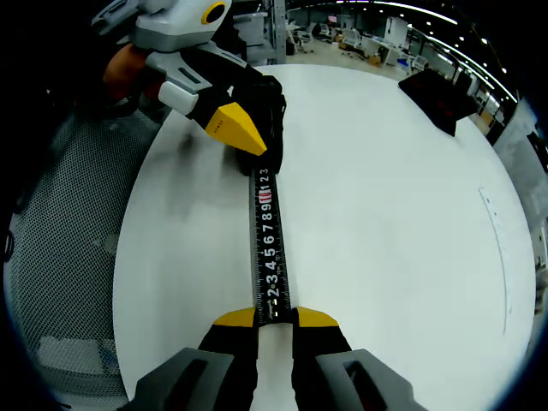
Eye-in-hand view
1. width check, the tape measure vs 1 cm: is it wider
Yes.
